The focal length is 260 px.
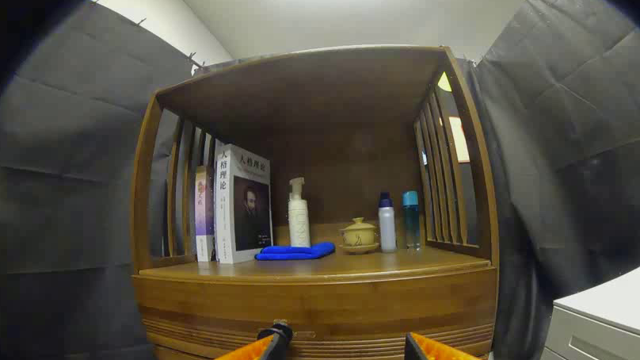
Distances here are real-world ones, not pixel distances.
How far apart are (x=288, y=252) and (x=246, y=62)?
1.423 feet

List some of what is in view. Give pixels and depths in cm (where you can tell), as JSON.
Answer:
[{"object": "countertop", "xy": [321, 265]}, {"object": "shut drawer", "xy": [317, 312], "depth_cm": 27.3}, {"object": "booth wall", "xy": [590, 146]}]

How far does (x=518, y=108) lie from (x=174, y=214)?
1.511 m

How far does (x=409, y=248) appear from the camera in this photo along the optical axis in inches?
21.19

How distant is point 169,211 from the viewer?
477mm

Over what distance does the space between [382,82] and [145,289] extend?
60.2cm

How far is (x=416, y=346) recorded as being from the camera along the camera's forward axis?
0.105 meters

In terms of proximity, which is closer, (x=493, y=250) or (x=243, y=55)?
(x=493, y=250)

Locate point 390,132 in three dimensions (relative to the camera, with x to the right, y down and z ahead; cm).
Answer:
(19.5, -16.1, 70.8)

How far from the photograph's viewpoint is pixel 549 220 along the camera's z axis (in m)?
0.781

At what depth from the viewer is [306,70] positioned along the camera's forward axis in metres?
0.431

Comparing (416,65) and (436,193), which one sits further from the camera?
(436,193)

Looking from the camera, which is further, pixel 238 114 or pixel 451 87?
pixel 238 114

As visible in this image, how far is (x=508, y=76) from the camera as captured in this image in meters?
1.063

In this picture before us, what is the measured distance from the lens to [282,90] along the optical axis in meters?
0.497

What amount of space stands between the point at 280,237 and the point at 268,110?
381 mm

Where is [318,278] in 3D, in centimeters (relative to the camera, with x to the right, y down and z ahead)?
(-0.4, 13.6, 29.4)

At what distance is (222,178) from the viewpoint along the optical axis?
20.44 inches
